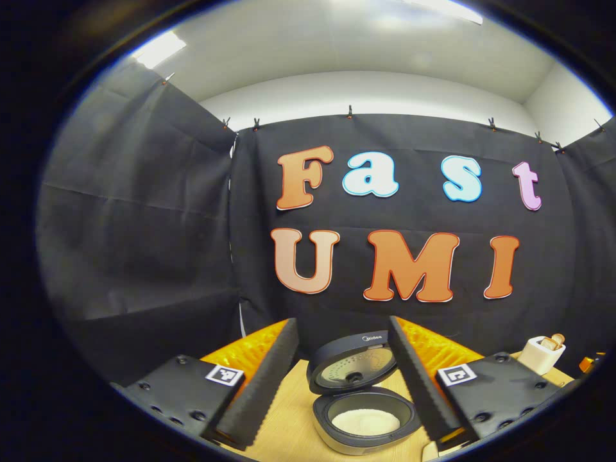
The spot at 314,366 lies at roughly 29.9 centimetres from the camera.
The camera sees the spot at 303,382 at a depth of 60.9 centimetres.
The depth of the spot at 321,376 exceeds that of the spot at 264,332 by 20.8 centimetres.
